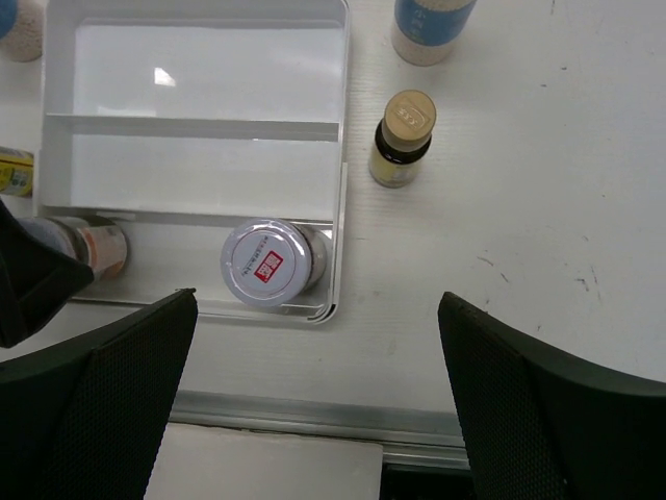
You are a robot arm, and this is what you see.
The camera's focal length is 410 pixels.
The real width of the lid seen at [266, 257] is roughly 6.2 cm.
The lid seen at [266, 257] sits 27.6 cm from the camera.
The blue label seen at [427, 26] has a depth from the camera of 29.4 cm.
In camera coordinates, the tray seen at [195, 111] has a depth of 37.6 cm.
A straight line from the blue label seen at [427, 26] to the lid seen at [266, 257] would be 20.4 cm long.
